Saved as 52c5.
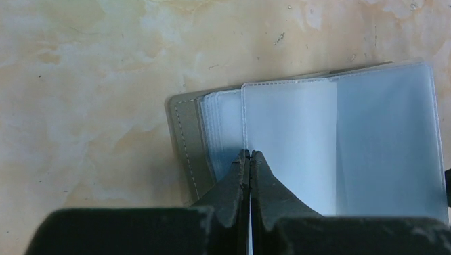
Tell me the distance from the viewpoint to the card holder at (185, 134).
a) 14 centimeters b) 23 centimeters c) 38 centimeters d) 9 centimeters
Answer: a)
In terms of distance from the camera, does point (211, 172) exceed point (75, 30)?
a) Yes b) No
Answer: a)
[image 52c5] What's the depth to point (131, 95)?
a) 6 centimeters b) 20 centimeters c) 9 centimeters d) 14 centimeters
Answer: d)
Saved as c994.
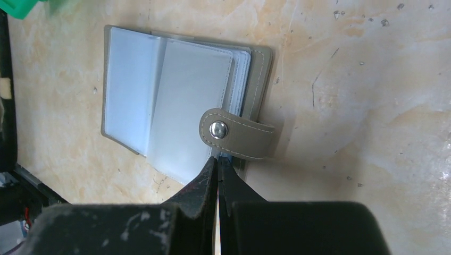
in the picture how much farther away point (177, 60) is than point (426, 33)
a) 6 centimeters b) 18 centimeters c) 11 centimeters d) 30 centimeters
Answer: a)
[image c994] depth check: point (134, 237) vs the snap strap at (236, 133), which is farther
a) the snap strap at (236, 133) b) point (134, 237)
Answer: a)
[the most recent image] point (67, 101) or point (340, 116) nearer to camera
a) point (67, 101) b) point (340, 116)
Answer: b)
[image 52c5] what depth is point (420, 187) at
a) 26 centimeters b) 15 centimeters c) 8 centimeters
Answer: b)
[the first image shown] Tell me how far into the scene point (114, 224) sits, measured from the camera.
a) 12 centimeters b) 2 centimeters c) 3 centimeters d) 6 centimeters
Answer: c)
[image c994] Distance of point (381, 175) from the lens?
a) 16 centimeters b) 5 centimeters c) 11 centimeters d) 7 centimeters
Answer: c)
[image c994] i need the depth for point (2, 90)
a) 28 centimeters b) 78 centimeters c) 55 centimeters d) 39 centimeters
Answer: d)
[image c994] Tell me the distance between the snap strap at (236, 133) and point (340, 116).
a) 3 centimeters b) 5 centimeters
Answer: b)
